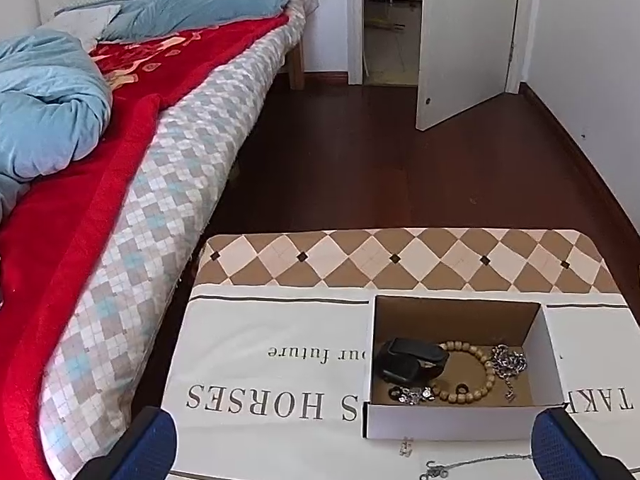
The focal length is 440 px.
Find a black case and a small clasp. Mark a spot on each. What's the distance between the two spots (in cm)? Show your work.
Black case: pixel (409, 359), depth ≈ 40.7 cm
Small clasp: pixel (406, 447), depth ≈ 38.8 cm
Difference in the image plane ≈ 8.3 cm
Depth difference = 40.7 - 38.8 = 1.9 cm
Distance = √(difference in the image plane² + depth difference²) = √(8.3² + 1.9²) = 8.5 cm
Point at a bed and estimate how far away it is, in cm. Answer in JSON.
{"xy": [66, 228], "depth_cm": 54.8}
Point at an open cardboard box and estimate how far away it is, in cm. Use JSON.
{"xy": [455, 423], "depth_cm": 36.1}
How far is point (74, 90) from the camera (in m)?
0.632
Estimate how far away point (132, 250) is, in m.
0.567
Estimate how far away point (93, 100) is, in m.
0.643
